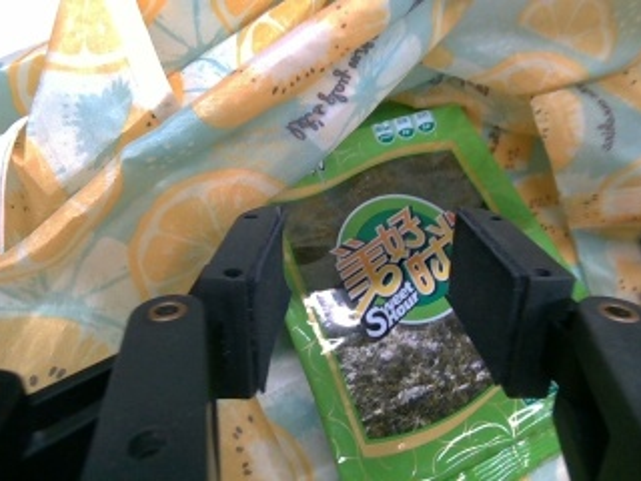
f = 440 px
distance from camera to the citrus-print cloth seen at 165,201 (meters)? 0.107 metres
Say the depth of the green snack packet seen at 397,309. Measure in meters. 0.146 metres
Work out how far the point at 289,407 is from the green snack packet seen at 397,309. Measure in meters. 0.048 metres
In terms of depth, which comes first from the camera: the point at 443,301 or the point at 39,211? the point at 39,211
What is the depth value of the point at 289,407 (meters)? 0.144 metres
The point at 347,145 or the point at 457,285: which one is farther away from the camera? the point at 347,145
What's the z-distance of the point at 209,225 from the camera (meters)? 0.113 metres
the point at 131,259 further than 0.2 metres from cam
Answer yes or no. no
